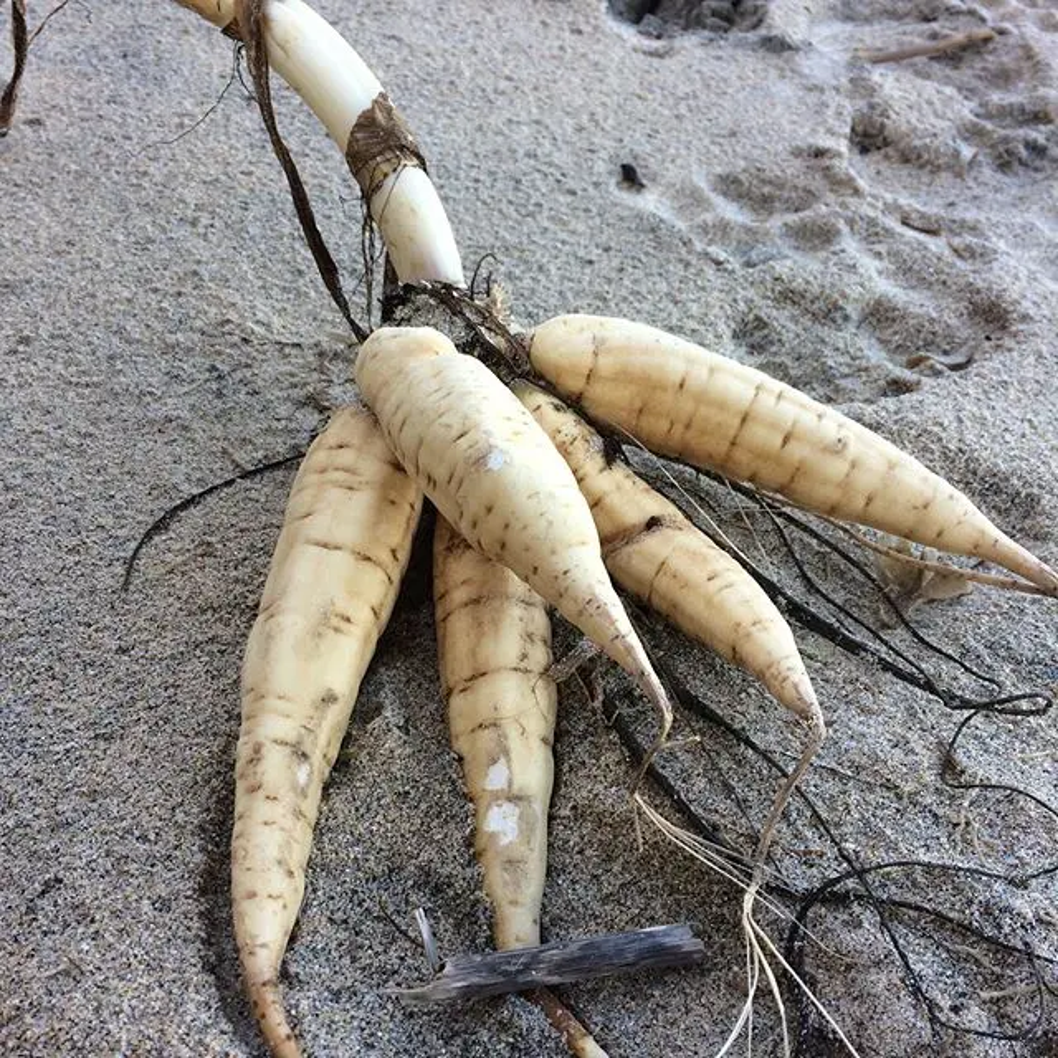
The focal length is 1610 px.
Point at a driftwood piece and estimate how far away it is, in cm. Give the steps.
Position in the image: (559, 962)
Edges: (394, 992), (701, 943)
Span in pixels = √((701 − 394)² + (992 − 943)²) = 311 px
Actual span ≈ 5.6 cm
Depth = focal length × actual span ÷ span in pixels = 1610 × 5.6 ÷ 311 = 29.0 cm
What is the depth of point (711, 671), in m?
0.340
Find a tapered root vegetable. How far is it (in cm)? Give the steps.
Position in the image: (503, 736)
Edges: (438, 518), (577, 1053)
Span in pixels = √((577 − 438)² + (1053 − 518)²) = 553 px
Actual span ≈ 10.9 cm
Depth = focal length × actual span ÷ span in pixels = 1610 × 10.9 ÷ 553 = 31.7 cm
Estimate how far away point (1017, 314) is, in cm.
45.1
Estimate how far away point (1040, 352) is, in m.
0.436
